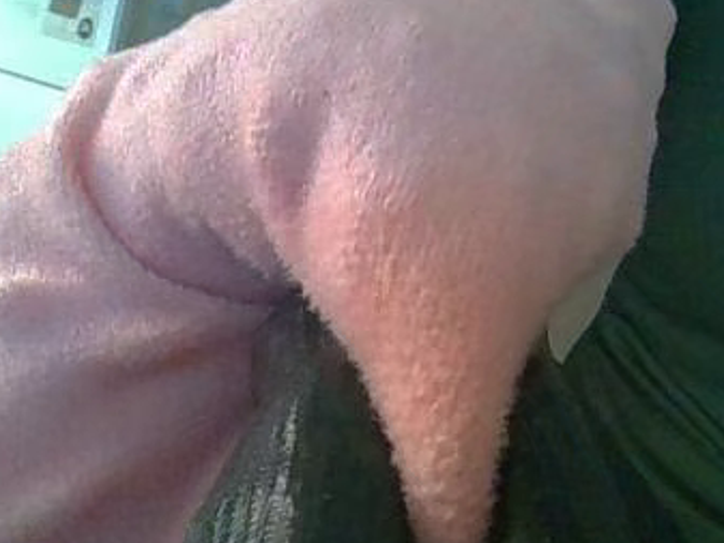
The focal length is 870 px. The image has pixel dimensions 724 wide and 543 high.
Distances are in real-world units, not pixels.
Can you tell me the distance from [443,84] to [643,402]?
60.5 centimetres

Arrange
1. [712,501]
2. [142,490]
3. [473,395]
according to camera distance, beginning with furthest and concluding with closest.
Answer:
1. [712,501]
2. [142,490]
3. [473,395]

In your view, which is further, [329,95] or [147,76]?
[147,76]

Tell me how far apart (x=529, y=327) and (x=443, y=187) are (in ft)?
0.042

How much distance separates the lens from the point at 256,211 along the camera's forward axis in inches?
3.24

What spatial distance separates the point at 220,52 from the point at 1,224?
0.039 m

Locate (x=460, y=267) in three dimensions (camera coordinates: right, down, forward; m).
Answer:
(0.007, 0.000, 0.067)

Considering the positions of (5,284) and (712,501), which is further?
(712,501)

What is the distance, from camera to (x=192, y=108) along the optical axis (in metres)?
0.091

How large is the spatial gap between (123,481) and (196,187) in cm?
3.3

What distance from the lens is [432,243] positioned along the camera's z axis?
66 mm

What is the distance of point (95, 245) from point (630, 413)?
1.959 ft

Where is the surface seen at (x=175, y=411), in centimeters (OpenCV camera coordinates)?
(-2.1, 1.6, 9.7)

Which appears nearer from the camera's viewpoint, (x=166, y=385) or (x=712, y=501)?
(x=166, y=385)

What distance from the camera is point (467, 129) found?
0.072 m

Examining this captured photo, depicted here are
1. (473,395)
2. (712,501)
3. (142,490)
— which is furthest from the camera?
(712,501)

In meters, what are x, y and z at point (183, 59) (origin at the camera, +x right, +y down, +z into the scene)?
(-0.020, -0.024, 0.098)

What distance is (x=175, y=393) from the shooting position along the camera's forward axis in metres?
0.097

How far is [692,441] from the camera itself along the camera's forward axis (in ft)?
1.986

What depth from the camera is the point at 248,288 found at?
9.4cm

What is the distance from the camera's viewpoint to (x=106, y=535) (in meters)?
0.090

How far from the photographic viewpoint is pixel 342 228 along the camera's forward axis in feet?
0.227
